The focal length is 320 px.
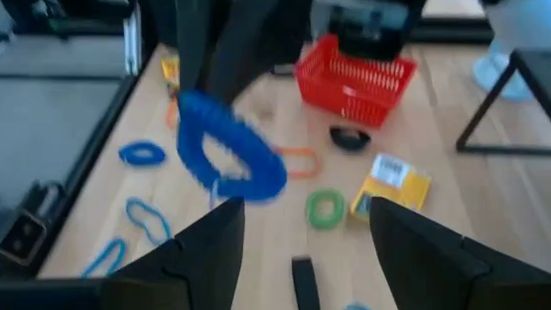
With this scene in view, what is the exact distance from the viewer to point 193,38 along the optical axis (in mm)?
118

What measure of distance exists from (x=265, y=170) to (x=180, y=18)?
0.067 metres

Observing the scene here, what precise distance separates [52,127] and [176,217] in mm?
1626

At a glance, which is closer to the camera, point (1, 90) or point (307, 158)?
point (307, 158)

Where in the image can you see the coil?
(228, 158)

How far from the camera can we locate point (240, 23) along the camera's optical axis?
121 millimetres

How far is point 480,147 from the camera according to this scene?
1.409ft

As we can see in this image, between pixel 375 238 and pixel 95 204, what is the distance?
0.386 m

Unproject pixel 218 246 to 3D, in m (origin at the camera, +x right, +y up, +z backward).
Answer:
(-0.013, -0.021, -0.073)

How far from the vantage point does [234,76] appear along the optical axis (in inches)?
4.55

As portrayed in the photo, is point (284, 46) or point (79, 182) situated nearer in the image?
point (284, 46)

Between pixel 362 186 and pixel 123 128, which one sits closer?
pixel 362 186

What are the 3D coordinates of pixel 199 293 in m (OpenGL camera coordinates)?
(-0.015, -0.027, -0.062)

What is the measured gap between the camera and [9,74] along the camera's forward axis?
1939 millimetres

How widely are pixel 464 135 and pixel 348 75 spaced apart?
199 millimetres

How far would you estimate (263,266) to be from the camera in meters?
0.339

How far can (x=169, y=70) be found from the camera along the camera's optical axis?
1.788 feet

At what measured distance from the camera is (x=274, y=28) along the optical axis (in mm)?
150
